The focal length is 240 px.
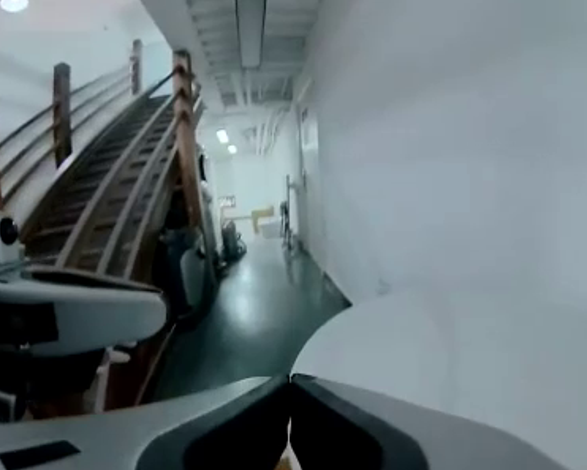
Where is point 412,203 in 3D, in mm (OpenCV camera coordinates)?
(533, -147, 1013)

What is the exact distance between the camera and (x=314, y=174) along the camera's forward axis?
2.697 m

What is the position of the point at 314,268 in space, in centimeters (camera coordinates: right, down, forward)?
(25.5, 41.1, 291.4)

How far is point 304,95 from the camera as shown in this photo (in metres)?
2.796

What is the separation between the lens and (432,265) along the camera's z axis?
89.1 centimetres

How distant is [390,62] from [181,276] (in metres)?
1.803

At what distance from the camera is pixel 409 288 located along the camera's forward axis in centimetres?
106.1

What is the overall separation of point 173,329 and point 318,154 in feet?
6.919

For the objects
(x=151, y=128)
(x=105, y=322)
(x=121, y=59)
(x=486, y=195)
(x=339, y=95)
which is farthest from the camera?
(x=121, y=59)

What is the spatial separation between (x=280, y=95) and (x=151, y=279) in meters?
3.702

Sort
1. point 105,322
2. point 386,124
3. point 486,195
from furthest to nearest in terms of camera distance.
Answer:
point 386,124, point 486,195, point 105,322

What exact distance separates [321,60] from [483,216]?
2.127 metres

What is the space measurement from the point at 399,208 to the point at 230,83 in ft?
11.409

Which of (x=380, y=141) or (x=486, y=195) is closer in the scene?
(x=486, y=195)

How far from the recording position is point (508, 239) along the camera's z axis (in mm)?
542

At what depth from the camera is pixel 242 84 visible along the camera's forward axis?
329.3 cm

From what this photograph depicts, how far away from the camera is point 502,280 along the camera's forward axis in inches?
22.12

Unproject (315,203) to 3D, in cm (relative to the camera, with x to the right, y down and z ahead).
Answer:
(25.7, -36.9, 276.3)

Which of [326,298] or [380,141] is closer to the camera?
[380,141]

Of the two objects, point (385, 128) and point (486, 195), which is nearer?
point (486, 195)

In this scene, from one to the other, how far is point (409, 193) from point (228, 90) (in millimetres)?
3760

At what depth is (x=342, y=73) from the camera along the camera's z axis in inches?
63.25

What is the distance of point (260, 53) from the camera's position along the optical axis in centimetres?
212.5
